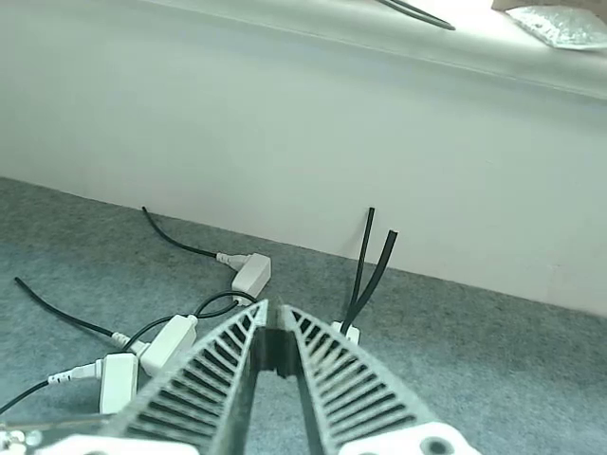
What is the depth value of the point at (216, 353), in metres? approximately 0.105 metres
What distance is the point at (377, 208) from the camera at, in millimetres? approximately 440 millimetres
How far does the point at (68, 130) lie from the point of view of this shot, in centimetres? approximately 45.6 centimetres
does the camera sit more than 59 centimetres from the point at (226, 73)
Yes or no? no
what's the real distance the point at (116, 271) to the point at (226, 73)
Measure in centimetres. approximately 22.7 centimetres
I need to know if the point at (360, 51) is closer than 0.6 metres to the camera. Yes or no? yes
